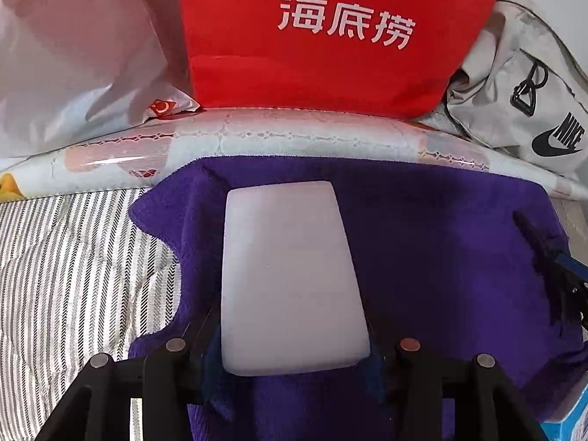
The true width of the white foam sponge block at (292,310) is 0.049 metres.
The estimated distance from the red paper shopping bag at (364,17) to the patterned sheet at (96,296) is 0.252 metres.
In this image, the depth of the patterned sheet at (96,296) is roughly 0.131 metres.
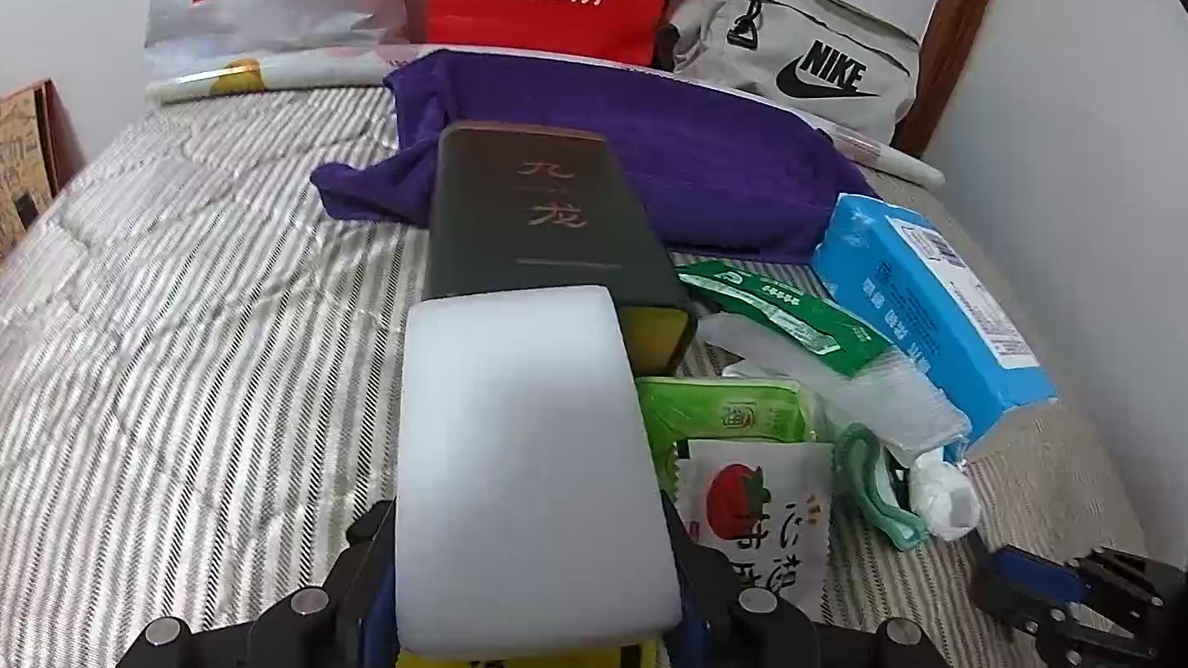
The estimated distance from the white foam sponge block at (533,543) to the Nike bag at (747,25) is 0.542 metres.
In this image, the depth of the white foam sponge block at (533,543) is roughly 0.088 metres.
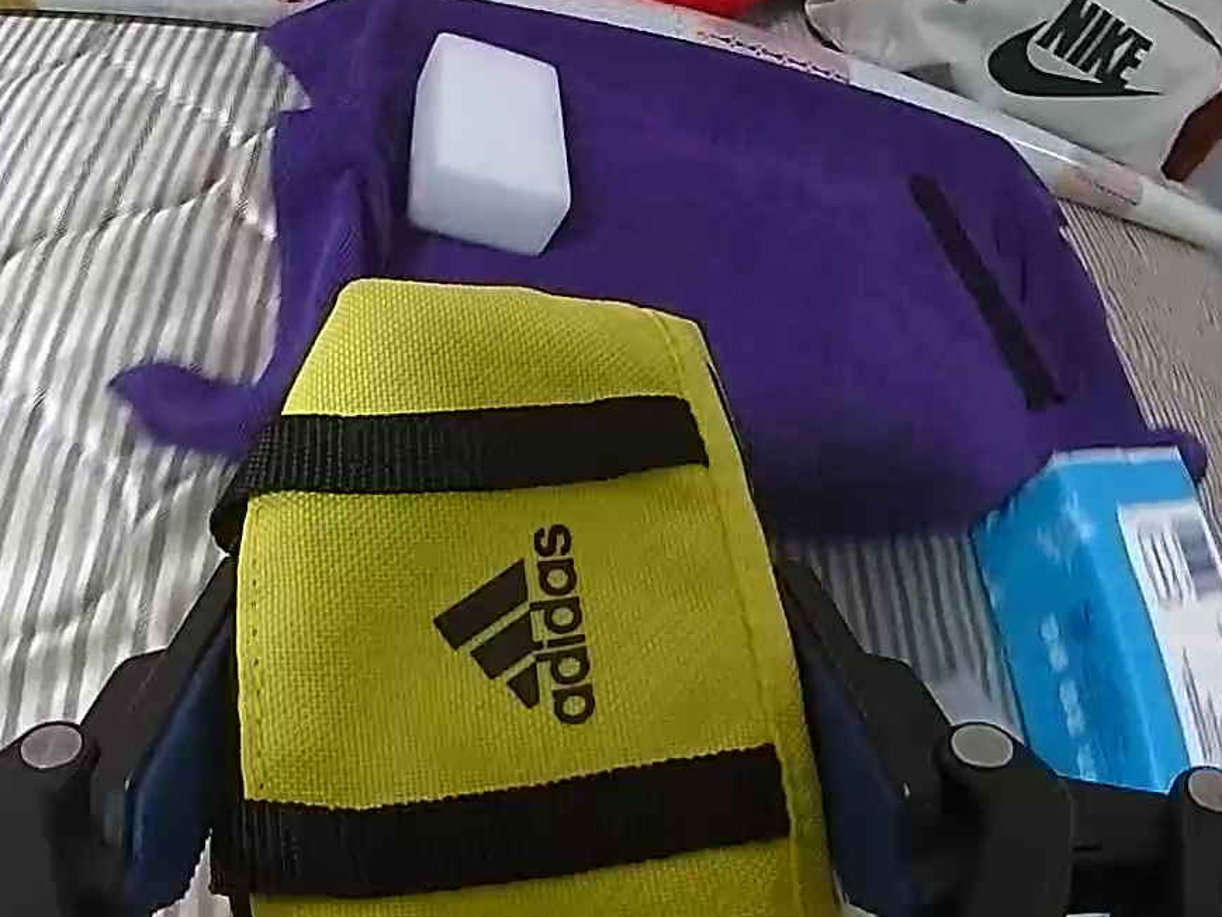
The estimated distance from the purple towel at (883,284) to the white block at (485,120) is 0.187 metres.
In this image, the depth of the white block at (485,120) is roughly 0.294 metres.
